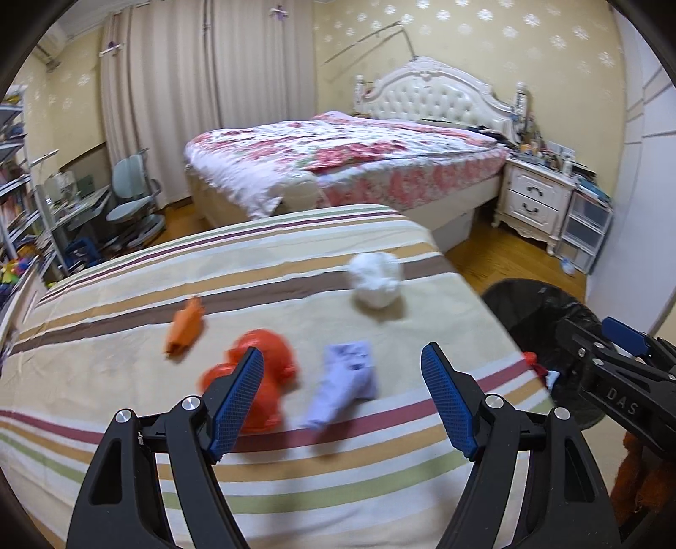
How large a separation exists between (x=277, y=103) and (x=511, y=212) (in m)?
2.690

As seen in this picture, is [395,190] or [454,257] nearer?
[395,190]

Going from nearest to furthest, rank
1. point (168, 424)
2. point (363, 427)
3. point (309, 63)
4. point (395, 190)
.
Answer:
point (168, 424)
point (363, 427)
point (395, 190)
point (309, 63)

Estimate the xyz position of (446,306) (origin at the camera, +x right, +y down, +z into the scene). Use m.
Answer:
(0.097, 0.021, 0.226)

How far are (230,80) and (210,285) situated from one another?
2.919 m

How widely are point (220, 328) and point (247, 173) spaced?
0.604 meters

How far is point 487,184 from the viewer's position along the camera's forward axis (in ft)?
4.448

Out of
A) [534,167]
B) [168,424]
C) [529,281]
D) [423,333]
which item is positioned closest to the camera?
[168,424]

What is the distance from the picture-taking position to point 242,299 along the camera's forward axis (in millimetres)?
240

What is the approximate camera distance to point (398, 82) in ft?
6.526

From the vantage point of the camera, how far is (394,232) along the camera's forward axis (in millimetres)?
338

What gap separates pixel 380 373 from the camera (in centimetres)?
17.5

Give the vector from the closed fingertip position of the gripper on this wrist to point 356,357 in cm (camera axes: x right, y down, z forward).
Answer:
(1.0, 1.4, 3.5)

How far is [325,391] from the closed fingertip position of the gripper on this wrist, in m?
0.032

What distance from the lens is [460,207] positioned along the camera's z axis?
48.59 inches

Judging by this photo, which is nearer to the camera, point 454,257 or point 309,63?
point 454,257

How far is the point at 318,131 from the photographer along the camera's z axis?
139.2 cm

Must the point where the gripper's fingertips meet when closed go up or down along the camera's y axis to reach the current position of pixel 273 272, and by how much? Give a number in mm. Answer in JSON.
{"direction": "up", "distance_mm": 47}

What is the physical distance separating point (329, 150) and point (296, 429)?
2.650 ft

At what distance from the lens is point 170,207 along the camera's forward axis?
2.297 metres

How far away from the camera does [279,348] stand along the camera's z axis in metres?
0.163

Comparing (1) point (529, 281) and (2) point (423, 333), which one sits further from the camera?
(1) point (529, 281)

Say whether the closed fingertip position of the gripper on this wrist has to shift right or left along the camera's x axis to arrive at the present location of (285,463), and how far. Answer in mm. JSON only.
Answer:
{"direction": "left", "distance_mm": 33}

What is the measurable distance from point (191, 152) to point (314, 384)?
1.850m

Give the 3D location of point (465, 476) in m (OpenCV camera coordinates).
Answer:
(0.074, 0.115, 0.110)

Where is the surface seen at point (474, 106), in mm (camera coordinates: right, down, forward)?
(1120, -1502, 1589)

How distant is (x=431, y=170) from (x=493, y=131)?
1156 millimetres
